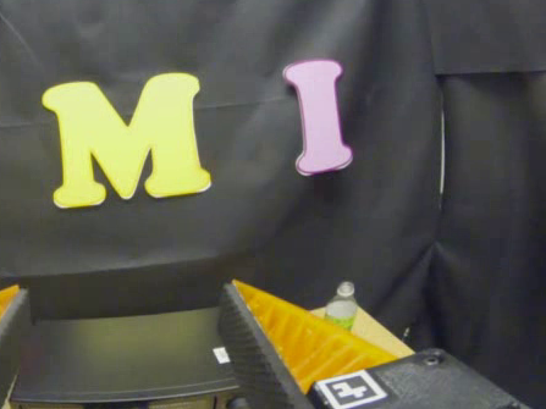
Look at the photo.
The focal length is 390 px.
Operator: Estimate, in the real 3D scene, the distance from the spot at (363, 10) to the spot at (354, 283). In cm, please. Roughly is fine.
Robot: Straight line: 88 centimetres.
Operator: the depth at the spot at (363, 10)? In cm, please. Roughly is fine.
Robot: 97 centimetres or so.
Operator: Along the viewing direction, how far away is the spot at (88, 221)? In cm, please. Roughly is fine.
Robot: 78 centimetres, roughly.
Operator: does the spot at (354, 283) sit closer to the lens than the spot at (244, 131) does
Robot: no
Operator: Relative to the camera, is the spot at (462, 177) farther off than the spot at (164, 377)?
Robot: yes
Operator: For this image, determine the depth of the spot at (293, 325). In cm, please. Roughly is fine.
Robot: Somewhere near 13 centimetres.
